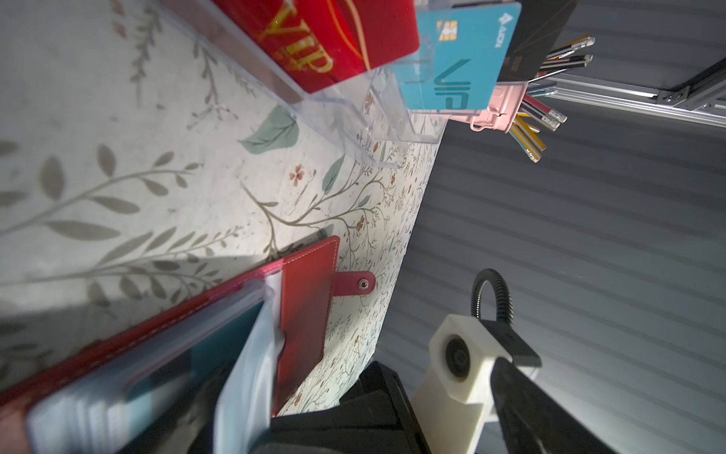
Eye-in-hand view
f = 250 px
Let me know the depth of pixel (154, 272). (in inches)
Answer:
3.1 in
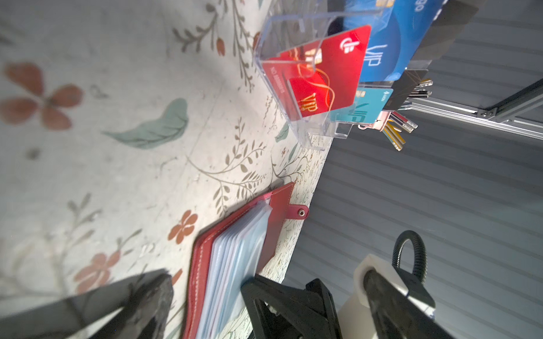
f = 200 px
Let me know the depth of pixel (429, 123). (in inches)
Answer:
27.6 in
